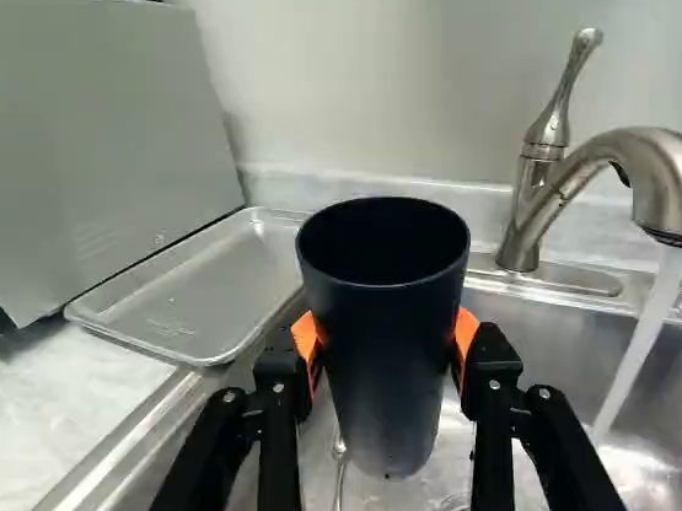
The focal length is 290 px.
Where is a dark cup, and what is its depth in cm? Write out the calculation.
Position in the image: (381, 259)
Edge pixels: (382, 198), (382, 475)
Apparent size = 475 - 198 = 277 px
Physical size ~ 16.3 cm
Depth = focal length * physical size / apparent size = 290 * 16.3 / 277 = 17.1 cm
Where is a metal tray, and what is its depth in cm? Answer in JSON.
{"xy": [195, 302], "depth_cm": 36.5}
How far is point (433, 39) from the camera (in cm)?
39.3
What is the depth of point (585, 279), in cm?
39.4
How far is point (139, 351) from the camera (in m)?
0.299
